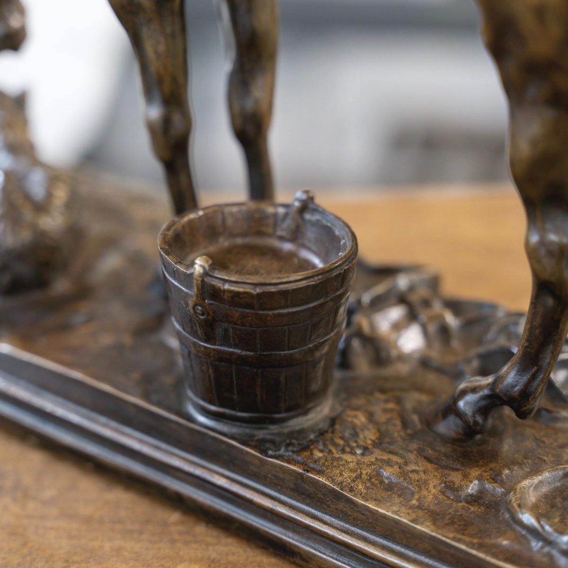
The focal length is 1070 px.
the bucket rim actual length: 1.8 in
